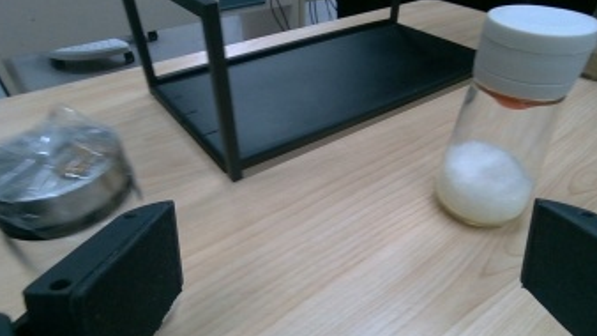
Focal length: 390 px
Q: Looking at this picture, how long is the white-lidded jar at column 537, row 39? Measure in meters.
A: 0.135 m
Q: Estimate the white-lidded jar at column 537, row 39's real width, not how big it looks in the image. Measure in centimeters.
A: 5.2 cm
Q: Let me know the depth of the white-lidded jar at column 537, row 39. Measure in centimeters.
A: 18.5 cm
